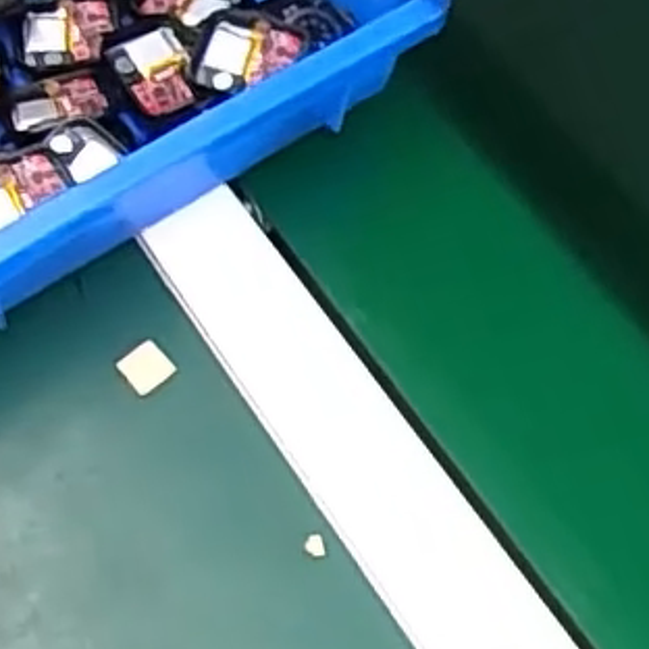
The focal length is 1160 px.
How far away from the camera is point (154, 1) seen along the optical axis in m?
0.47

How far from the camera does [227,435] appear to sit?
40.6 centimetres

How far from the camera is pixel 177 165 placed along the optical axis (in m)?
0.39

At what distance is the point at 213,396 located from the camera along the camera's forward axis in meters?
0.41

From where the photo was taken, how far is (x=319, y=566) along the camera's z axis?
390mm

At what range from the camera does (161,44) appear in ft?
1.46

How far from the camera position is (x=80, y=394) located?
40.4 centimetres

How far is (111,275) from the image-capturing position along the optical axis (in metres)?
0.42

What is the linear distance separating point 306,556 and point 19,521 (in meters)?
0.10

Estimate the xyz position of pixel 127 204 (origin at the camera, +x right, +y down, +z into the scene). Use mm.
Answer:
(-67, -41, 390)

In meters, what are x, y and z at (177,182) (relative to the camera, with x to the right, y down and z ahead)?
(-0.052, -0.050, 0.405)

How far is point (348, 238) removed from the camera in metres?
0.44

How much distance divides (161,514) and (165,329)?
0.07m

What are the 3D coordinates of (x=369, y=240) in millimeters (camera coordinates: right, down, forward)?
(16, -33, 443)
